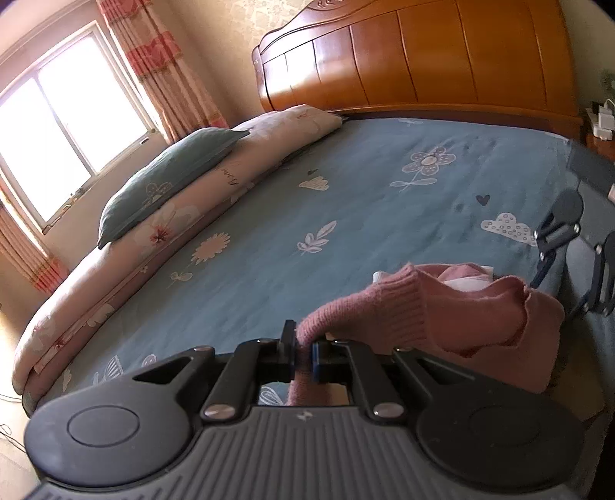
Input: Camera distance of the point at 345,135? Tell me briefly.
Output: It's 44.2 inches away.
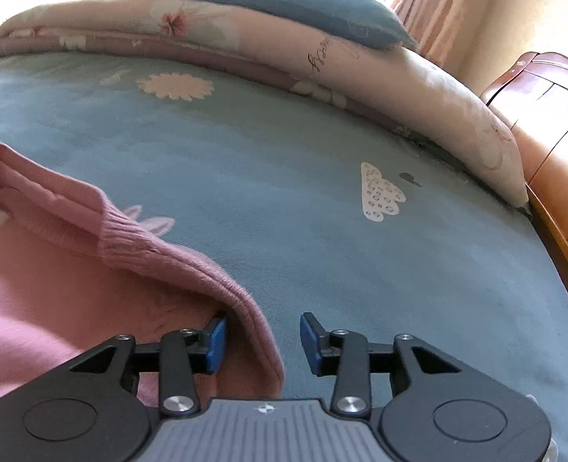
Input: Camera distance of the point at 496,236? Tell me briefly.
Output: It's 16.1 inches away.
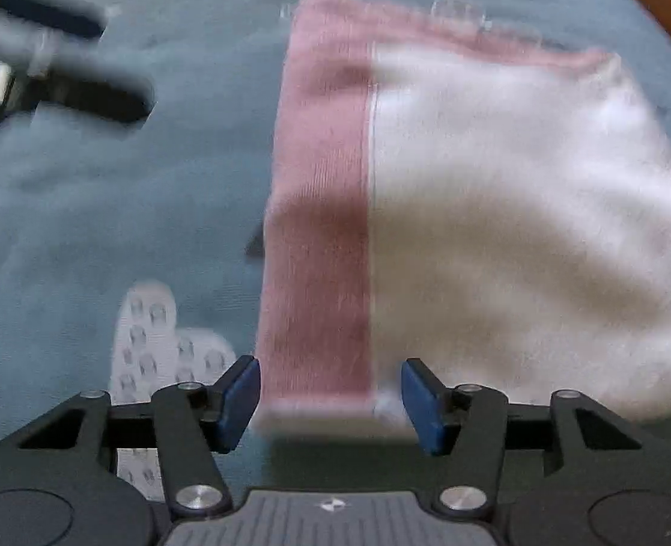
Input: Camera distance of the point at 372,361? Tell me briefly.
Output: It's 6.7 inches away.
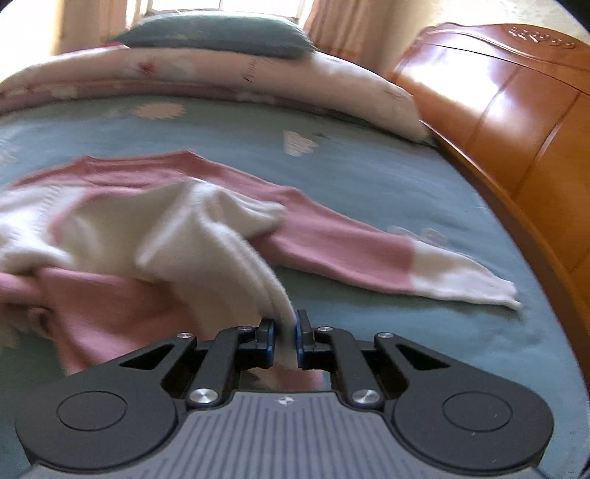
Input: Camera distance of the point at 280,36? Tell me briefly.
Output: It's 25.4 inches away.
